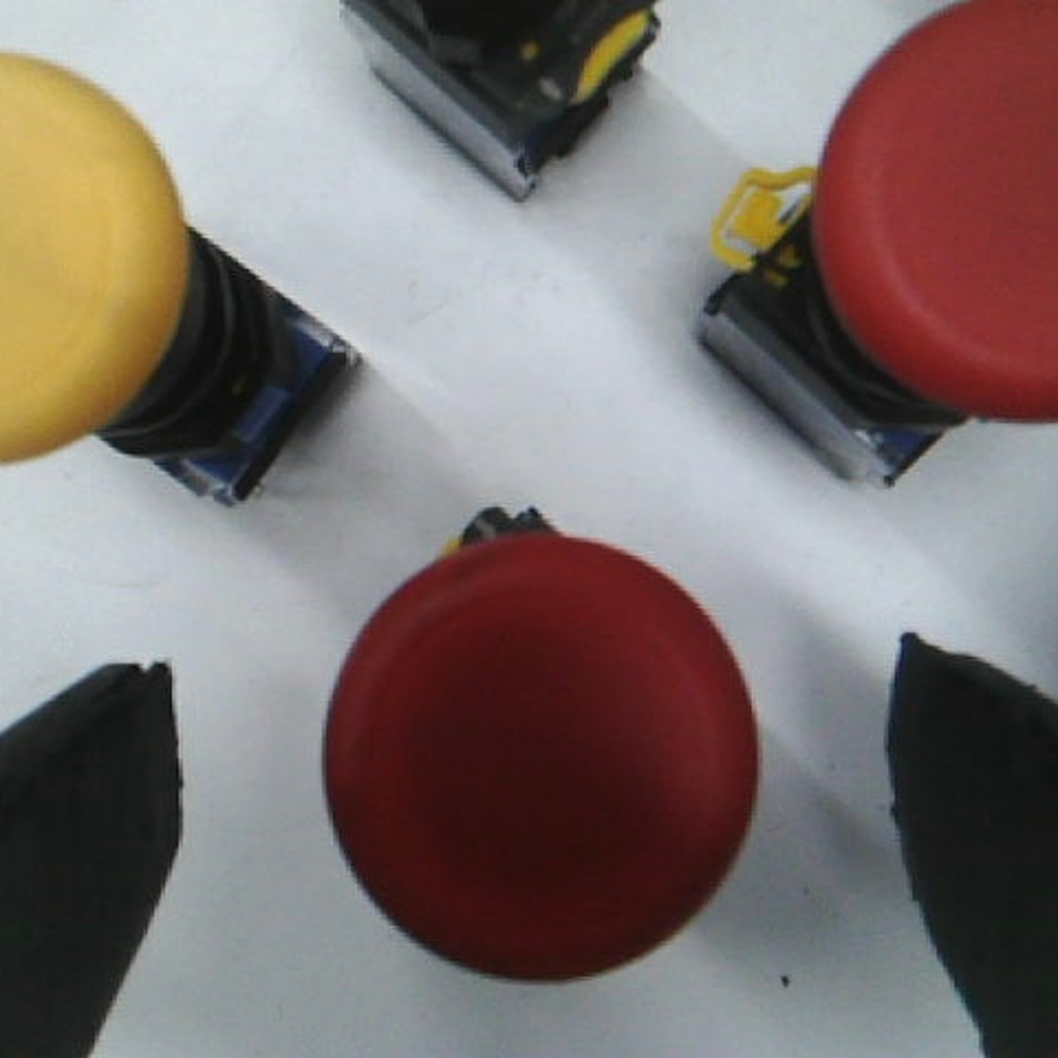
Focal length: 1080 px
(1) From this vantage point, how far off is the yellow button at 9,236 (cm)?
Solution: It's 9.6 cm away.
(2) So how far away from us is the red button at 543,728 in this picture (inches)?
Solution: I'd estimate 3.6 in.
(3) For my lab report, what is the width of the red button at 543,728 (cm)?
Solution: 3.7 cm
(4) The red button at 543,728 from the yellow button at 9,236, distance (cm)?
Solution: ~6.4 cm
